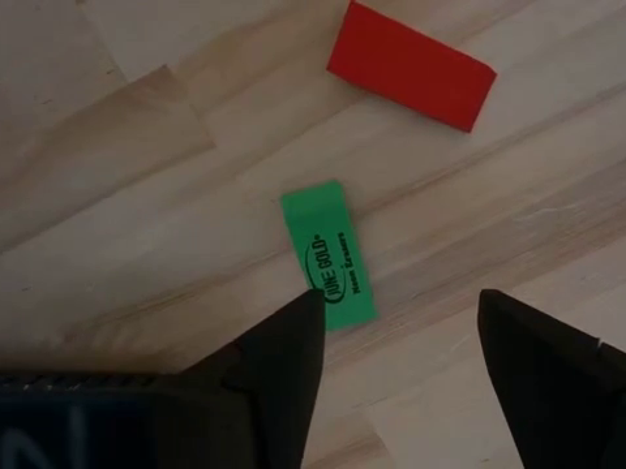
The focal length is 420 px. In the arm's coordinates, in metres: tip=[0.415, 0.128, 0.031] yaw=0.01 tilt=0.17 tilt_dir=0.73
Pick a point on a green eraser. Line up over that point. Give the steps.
Green eraser: at (327, 253)
Where the gripper would land: (383, 265)
Offset right in the image ~ -0.019 m
Offset up in the image ~ 0.007 m
Image right, in the arm's axes = (cos(yaw), sin(yaw)) = (cos(0.01), sin(0.01)) = (1.000, 0.010)
Image up, in the arm's axes = (-sin(yaw), cos(yaw)) = (-0.010, 1.000)
Move = offset right * image right + offset up * image up = -0.019 * (1.000, 0.010) + 0.007 * (-0.010, 1.000) = (-0.019, 0.007) m
Target = tip + move = (0.415, 0.128) + (-0.019, 0.007) = (0.396, 0.135) m
Length of the move = sqrt((-0.019)**2 + 0.007**2) = 0.02025 m
Lined up already (within 0.02 m)? 0.02025 >= 0.02, so no
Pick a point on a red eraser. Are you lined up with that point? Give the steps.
Red eraser: at (411, 65)
Where the gripper would land: (383, 265)
Offset right in the image ~ 0.007 m
Offset up in the image ~ 0.065 m
Image right, in the arm's axes = (cos(yaw), sin(yaw)) = (cos(0.01), sin(0.01)) = (1.000, 0.010)
Image up, in the arm's axes = (-sin(yaw), cos(yaw)) = (-0.010, 1.000)
Move = offset right * image right + offset up * image up = 0.007 * (1.000, 0.010) + 0.065 * (-0.010, 1.000) = (0.006, 0.065) m
Target = tip + move = (0.415, 0.128) + (0.006, 0.065) = (0.421, 0.193) m
Length of the move = sqrt(0.006**2 + 0.065**2) = 0.065 m
Lined up (within 0.02 m)? 0.065 >= 0.02, so no
